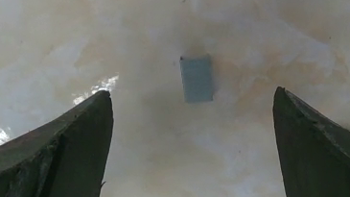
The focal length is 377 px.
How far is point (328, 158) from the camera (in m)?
0.089
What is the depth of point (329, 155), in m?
0.088
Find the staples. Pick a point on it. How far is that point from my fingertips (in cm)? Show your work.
Where the fingertips would meet: at (193, 99), depth ≈ 14.9 cm
Staples: at (197, 79), depth ≈ 17.5 cm
Ahead = object depth - fingertip depth = 17.5 - 14.9 = 2.6 cm
Right of the fingertips ≈ 0.1 cm
Down from the fingertips ≈ -0.6 cm
Distance = √(ahead² + right² + down²) = √(2.6² + 0.1² + (-0.6)²) = 2.7 cm
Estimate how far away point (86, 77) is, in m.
0.176
